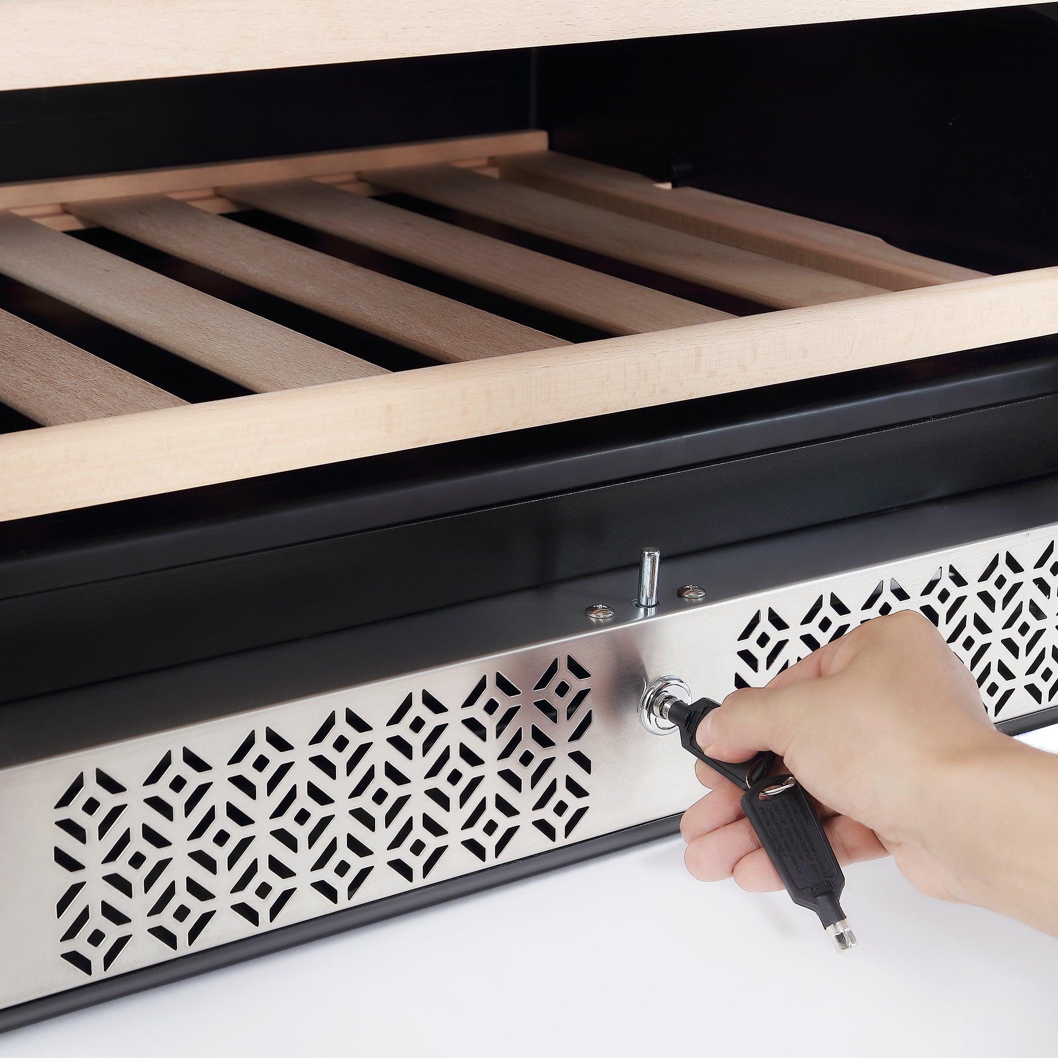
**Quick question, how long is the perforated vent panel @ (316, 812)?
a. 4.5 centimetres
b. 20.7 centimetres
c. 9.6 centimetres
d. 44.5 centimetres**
b

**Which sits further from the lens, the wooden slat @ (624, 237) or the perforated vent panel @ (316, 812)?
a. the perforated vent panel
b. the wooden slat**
b

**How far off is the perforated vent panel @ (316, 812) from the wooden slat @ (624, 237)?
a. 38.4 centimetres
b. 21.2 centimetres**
a

